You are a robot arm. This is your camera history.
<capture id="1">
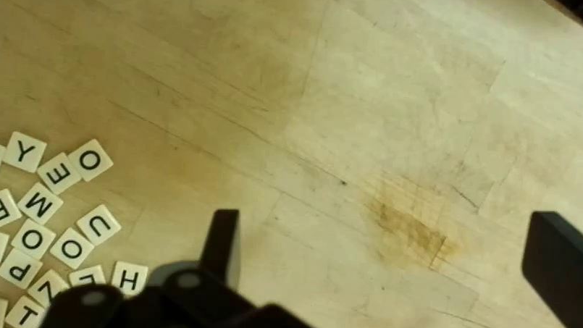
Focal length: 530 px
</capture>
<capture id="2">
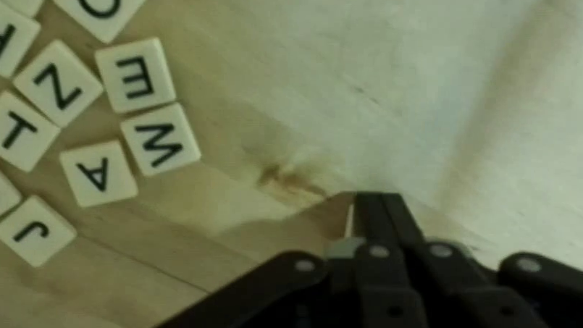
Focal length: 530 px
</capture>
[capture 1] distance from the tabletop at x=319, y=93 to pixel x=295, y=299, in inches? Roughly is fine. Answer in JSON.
{"answer_in": 5}

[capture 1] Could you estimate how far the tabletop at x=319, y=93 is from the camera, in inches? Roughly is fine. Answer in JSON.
{"answer_in": 13}

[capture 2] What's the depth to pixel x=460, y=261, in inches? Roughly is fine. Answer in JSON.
{"answer_in": 5}

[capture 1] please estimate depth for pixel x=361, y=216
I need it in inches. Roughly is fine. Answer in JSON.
{"answer_in": 13}

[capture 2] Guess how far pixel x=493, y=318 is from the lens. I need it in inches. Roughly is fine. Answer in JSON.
{"answer_in": 4}

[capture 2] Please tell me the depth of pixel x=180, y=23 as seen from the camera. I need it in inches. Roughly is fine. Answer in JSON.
{"answer_in": 6}

